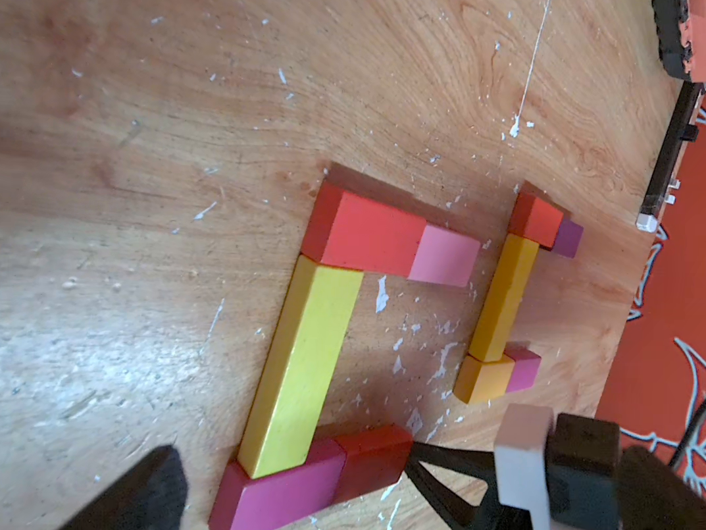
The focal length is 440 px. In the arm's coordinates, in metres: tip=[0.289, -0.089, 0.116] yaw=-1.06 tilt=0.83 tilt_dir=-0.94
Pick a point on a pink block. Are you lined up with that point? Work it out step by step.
Pink block: pixel (260, 505)
Going straight down, the gripper lands at: (191, 296)
Offset right in the picture ~ 0.008 m
Offset up in the picture ~ -0.096 m
Picture right, in the arm's axes = (cos(yaw), sin(yaw)) = (cos(-1.06), sin(-1.06)) = (0.489, -0.872)
Picture up, in the arm's axes = (-sin(yaw), cos(yaw)) = (0.872, 0.489)
Move = offset right * picture right + offset up * picture up = 0.008 * (0.489, -0.872) + (-0.096) * (0.872, 0.489) = (-0.080, -0.054) m
Goal = tip + move = (0.289, -0.089) + (-0.080, -0.054) = (0.209, -0.143) m
Distance to move = sqrt((-0.080)**2 + (-0.054)**2) = 0.097 m
Lined up (within 0.02 m)? 0.097 >= 0.02, so no
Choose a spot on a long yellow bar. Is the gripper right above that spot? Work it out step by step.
Long yellow bar: pixel (322, 291)
Going straight down, the gripper lands at: (191, 296)
Offset right in the picture ~ 0.047 m
Offset up in the picture ~ -0.014 m
Picture right, in the arm's axes = (cos(yaw), sin(yaw)) = (cos(-1.06), sin(-1.06)) = (0.489, -0.872)
Picture up, in the arm's axes = (-sin(yaw), cos(yaw)) = (0.872, 0.489)
Move = offset right * picture right + offset up * picture up = 0.047 * (0.489, -0.872) + (-0.014) * (0.872, 0.489) = (0.011, -0.048) m
Goal = tip + move = (0.289, -0.089) + (0.011, -0.048) = (0.300, -0.137) m
Distance to move = sqrt(0.011**2 + (-0.048)**2) = 0.049 m
Lined up (within 0.02 m)? 0.049 >= 0.02, so no
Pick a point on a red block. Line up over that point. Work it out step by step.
Red block: pixel (366, 236)
Going straight down, the gripper lands at: (191, 296)
Offset right in the picture ~ 0.071 m
Offset up in the picture ~ 0.002 m
Picture right, in the arm's axes = (cos(yaw), sin(yaw)) = (cos(-1.06), sin(-1.06)) = (0.489, -0.872)
Picture up, in the arm's axes = (-sin(yaw), cos(yaw)) = (0.872, 0.489)
Move = offset right * picture right + offset up * picture up = 0.071 * (0.489, -0.872) + 0.002 * (0.872, 0.489) = (0.036, -0.061) m
Goal = tip + move = (0.289, -0.089) + (0.036, -0.061) = (0.325, -0.150) m
Distance to move = sqrt(0.036**2 + (-0.061)**2) = 0.071 m
Lined up before moving (within 0.02 m)? 0.071 >= 0.02, so no
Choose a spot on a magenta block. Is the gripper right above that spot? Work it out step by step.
Magenta block: pixel (572, 234)
Going straight down, the gripper lands at: (191, 296)
Offset right in the picture ~ 0.310 m
Offset up in the picture ~ -0.072 m (measured parallel to the ground, though from here the point appears above the landing spot)
Picture right, in the arm's axes = (cos(yaw), sin(yaw)) = (cos(-1.06), sin(-1.06)) = (0.489, -0.872)
Picture up, in the arm's axes = (-sin(yaw), cos(yaw)) = (0.872, 0.489)
Move = offset right * picture right + offset up * picture up = 0.310 * (0.489, -0.872) + (-0.072) * (0.872, 0.489) = (0.089, -0.306) m
Goal = tip + move = (0.289, -0.089) + (0.089, -0.306) = (0.378, -0.395) m
Distance to move = sqrt(0.089**2 + (-0.306)**2) = 0.319 m
Lined up (within 0.02 m)? 0.319 >= 0.02, so no
